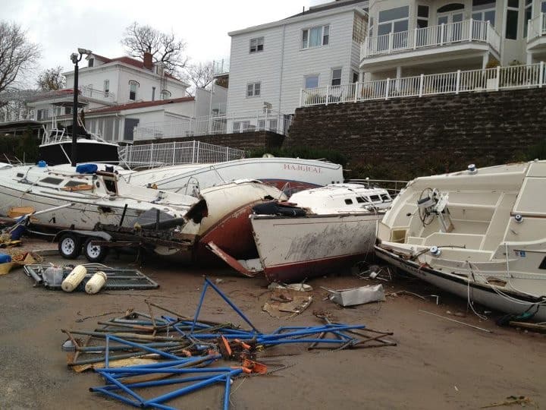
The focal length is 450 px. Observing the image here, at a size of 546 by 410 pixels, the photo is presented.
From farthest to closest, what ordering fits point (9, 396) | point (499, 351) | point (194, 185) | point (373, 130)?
1. point (373, 130)
2. point (194, 185)
3. point (499, 351)
4. point (9, 396)

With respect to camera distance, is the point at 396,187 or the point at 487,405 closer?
the point at 487,405

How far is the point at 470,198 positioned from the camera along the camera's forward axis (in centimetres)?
1068

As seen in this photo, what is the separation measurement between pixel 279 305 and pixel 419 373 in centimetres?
313

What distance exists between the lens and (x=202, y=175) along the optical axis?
15.2m

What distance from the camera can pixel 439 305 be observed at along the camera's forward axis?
8672 millimetres

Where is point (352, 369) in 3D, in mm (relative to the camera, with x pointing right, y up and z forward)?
(919, -1905, 5215)

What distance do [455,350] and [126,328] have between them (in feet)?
14.6

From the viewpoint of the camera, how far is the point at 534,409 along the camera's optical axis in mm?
4453

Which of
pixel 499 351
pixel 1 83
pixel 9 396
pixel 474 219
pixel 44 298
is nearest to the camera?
pixel 9 396

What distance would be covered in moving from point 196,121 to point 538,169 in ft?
72.1

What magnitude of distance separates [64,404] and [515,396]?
14.8 feet

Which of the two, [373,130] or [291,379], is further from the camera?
[373,130]

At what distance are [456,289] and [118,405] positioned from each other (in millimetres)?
6229

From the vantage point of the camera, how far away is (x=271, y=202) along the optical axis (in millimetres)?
9883

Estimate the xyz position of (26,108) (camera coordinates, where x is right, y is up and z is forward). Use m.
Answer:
(-25.46, 9.92, 46.50)

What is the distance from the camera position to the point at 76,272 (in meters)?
8.14

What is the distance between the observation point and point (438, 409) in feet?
14.4

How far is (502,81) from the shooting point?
60.8ft

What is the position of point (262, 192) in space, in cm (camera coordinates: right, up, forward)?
(-27, 34, 1207)

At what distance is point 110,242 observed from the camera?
1020 cm

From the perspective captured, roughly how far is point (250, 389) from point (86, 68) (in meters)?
43.6

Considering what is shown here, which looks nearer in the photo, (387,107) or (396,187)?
(396,187)
